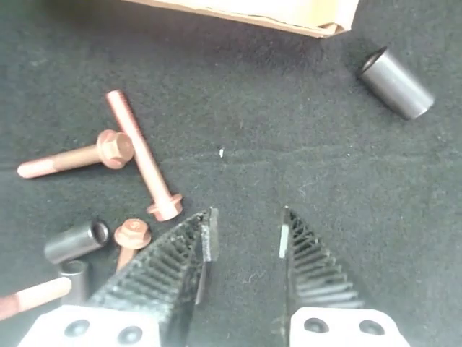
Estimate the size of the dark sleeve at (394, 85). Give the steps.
Real size ≈ 3.9 cm
Opposite edges: (368, 58), (423, 114)
Apparent size = √((423 - 368)² + (114 - 58)²) = 78 px
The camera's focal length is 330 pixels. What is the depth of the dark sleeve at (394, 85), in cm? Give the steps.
Distance = focal length × real size / apparent size = 330 × 3.9 / 78 = 16.5 cm
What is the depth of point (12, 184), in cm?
22.0
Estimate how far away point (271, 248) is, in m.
0.209
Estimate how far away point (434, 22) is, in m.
0.159
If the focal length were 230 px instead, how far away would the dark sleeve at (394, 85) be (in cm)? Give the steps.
Distance = focal length × real size / apparent size = 230 × 3.9 / 78 = 11.5 cm
